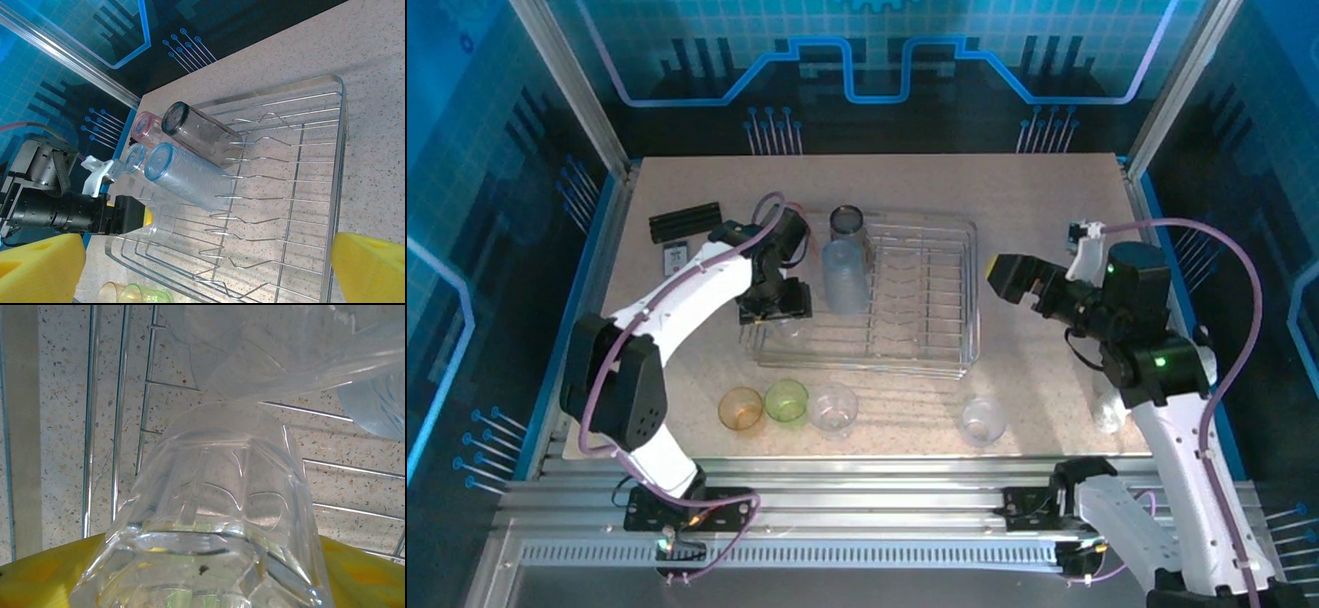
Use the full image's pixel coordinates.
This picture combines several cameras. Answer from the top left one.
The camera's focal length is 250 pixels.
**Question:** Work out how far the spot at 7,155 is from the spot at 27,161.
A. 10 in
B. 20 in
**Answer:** B

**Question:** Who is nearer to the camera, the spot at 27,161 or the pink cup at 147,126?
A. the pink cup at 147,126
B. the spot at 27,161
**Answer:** B

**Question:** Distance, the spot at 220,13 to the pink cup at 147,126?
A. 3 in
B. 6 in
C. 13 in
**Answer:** C

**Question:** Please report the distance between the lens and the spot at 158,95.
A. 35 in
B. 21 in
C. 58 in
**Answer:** A

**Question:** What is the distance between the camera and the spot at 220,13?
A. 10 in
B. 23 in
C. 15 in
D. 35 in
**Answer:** B

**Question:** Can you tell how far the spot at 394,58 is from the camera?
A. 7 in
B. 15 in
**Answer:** B

